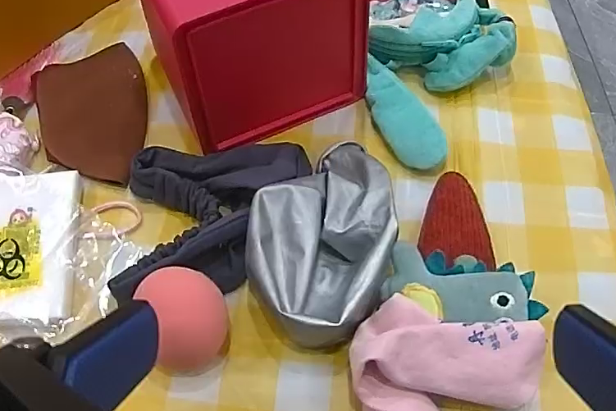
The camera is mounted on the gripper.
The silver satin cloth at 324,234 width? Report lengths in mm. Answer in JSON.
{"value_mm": 83}
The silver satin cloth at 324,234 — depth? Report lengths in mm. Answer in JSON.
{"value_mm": 320}
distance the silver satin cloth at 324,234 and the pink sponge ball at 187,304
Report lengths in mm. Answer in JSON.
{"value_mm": 82}
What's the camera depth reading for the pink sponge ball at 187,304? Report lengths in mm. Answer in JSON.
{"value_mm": 275}
